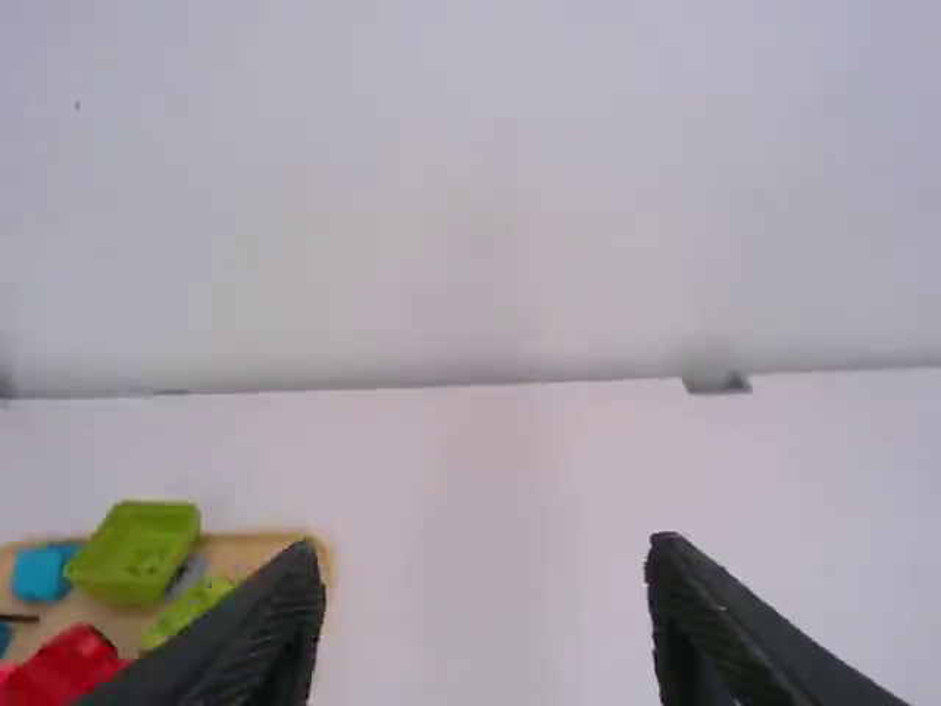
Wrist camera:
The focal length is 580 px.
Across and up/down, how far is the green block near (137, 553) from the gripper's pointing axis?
left: 24.2cm, then down: 22.5cm

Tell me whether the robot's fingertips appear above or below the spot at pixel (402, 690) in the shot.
above

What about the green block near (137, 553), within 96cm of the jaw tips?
yep

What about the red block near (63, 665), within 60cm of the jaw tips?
yep

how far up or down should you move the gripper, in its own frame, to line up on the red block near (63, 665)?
down: 24.1cm

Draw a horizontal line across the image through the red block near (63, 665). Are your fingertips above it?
yep

